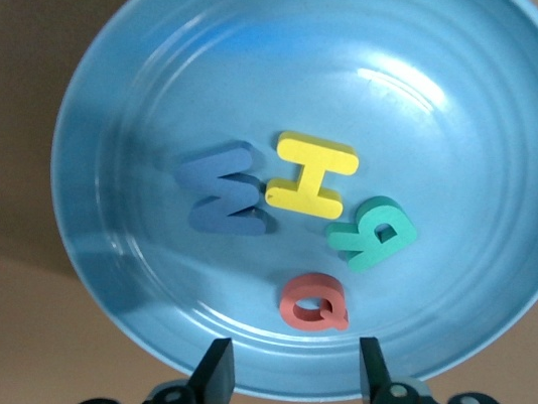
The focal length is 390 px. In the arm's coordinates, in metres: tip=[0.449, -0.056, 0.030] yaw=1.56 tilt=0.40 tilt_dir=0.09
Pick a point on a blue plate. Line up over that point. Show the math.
Blue plate: at (434, 71)
Spot straight below the gripper: (295, 315)
Offset right in the picture ≈ 0.053 m
Offset up in the picture ≈ 0.109 m
Picture right, in the arm's axes = (cos(yaw), sin(yaw)) = (cos(1.56), sin(1.56)) = (0.011, 1.000)
Picture up, in the arm's axes = (-sin(yaw), cos(yaw)) = (-1.000, 0.011)
Move = offset right × picture right + offset up × picture up = 0.053 × (0.011, 1.000) + 0.109 × (-1.000, 0.011) = (-0.108, 0.054) m
New position = tip + move = (0.449, -0.056) + (-0.108, 0.054) = (0.341, -0.002) m
Length of the move = √((-0.108)² + 0.054²) = 0.121 m
Lined up to begin with (within 0.02 m)? 0.121 ≥ 0.02, so no
